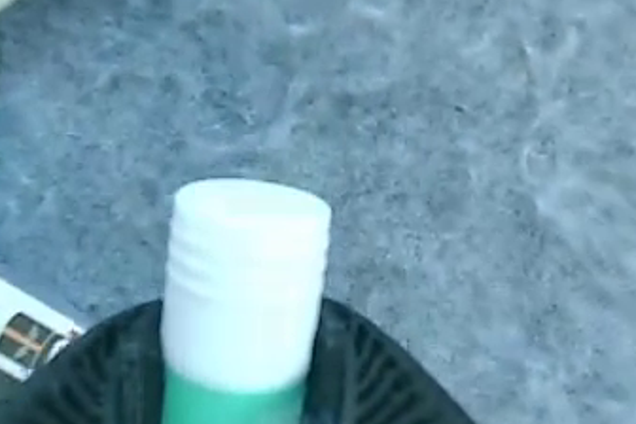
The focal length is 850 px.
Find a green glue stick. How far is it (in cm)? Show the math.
Pixel: (241, 279)
Edges: (163, 395), (300, 409)
Span in the image = sqrt((300 - 163)^2 + (409 - 395)^2) = 138 px
Real span: about 1.9 cm
Depth = focal length * real span / span in the image = 850 * 1.9 / 138 = 11.7 cm
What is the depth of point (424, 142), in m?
0.191
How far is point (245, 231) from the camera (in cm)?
10.8
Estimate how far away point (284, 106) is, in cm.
19.4
